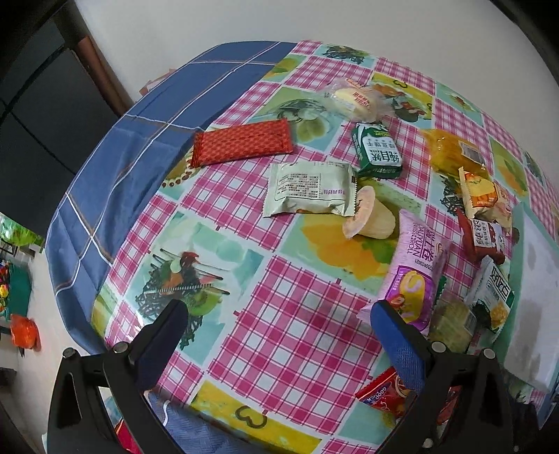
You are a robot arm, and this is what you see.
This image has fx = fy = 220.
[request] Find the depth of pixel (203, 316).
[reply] Approximately 17.2 centimeters.
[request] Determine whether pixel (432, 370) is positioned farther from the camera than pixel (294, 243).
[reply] No.
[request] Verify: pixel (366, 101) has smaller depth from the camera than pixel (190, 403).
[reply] No.
